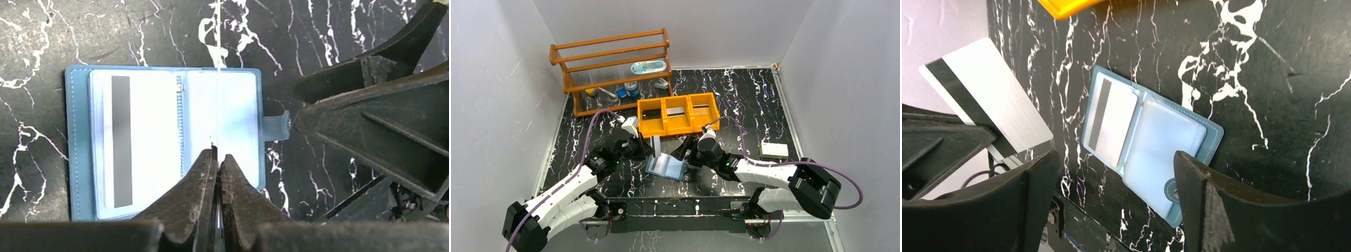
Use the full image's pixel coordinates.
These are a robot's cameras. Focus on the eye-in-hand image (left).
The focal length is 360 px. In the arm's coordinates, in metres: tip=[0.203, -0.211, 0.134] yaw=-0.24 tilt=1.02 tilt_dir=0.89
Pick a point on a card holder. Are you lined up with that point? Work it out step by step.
Card holder: pixel (163, 84)
Going straight down, the gripper lands at: (125, 144)
Gap right in the image ≈ 0.028 m
Gap up in the image ≈ 0.041 m
Image right, in the arm's axes = (cos(yaw), sin(yaw)) = (cos(-0.24), sin(-0.24)) = (0.971, -0.238)
Image up, in the arm's axes = (-sin(yaw), cos(yaw)) = (0.238, 0.971)
Move = gap right × image right + gap up × image up = 0.028 × (0.971, -0.238) + 0.041 × (0.238, 0.971) = (0.037, 0.033) m
Target = tip + move = (0.203, -0.211) + (0.037, 0.033) = (0.240, -0.178) m
Length of the move = √(0.037² + 0.033²) = 0.050 m
Lined up (within 0.02 m)? 0.050 ≥ 0.02, so no
